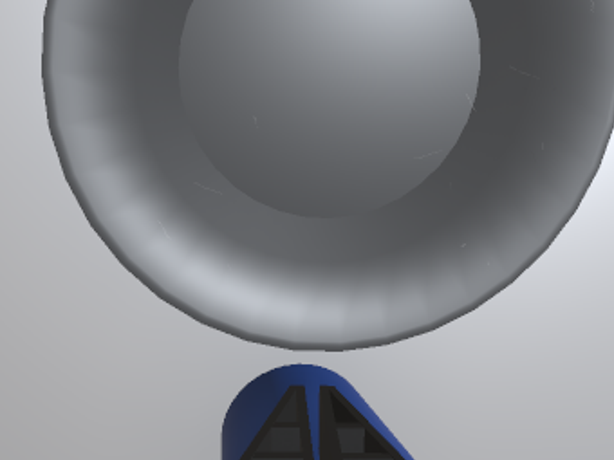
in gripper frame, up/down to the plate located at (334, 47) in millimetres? Up 77 mm.
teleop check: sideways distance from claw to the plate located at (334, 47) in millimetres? Right 10 mm.
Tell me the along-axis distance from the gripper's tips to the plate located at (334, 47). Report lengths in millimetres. 70 mm.
